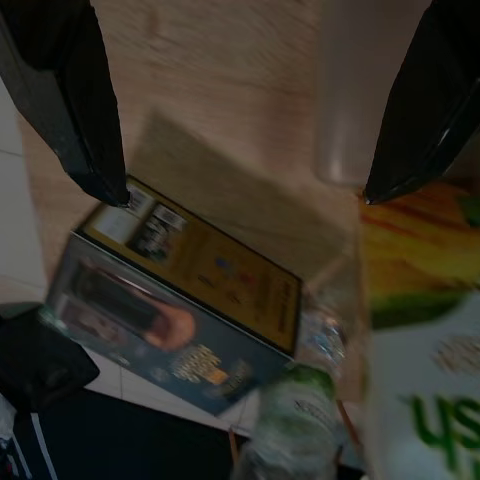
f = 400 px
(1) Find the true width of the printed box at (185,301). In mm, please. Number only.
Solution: 136
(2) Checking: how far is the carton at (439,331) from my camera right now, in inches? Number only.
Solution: 5.5
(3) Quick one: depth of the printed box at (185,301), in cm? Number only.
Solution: 22.1
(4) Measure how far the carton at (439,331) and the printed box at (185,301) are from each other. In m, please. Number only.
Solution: 0.124
